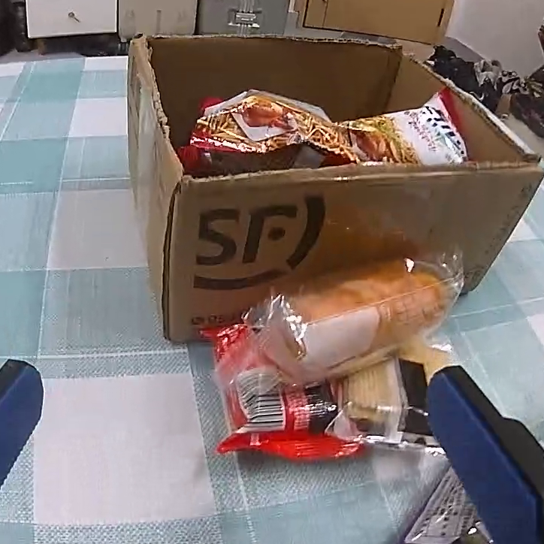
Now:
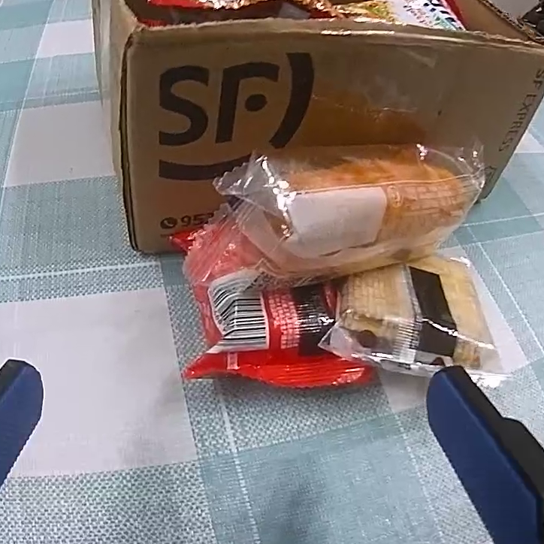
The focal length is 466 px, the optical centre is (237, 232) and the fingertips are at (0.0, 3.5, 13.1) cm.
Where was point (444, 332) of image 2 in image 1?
[426, 416]
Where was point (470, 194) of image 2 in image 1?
[451, 295]
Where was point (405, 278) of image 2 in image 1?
[395, 369]
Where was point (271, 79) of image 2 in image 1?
[290, 216]
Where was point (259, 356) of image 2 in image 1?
[277, 435]
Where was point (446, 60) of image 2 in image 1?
[438, 191]
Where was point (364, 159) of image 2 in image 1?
[363, 284]
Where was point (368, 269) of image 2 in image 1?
[365, 367]
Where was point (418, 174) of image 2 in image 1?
[406, 287]
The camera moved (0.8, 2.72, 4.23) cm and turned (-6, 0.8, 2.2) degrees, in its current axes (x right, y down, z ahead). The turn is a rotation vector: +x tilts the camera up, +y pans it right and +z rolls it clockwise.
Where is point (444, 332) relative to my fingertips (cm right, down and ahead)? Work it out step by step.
Same point in image 1: (426, 416)
Lens distortion: too large to triangulate
Depth ≈ 16.9 cm
Right of the camera ≈ 8.2 cm
Down from the camera ≈ 4.0 cm
Offset = (right, down, depth) - fingertips = (8.2, 4.0, 16.9) - (0.0, 3.5, 13.1) = (8.2, 0.5, 3.8) cm
If I closed now, would that point be between the fingertips? no
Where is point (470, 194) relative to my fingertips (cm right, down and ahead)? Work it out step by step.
Same point in image 1: (451, 295)
Lens distortion: too large to triangulate
Depth ≈ 20.0 cm
Right of the camera ≈ 11.0 cm
Down from the camera ≈ -1.8 cm
Offset = (right, down, depth) - fingertips = (11.0, -1.8, 20.0) - (0.0, 3.5, 13.1) = (11.0, -5.3, 6.9) cm
If I closed now, would that point be between the fingertips? no
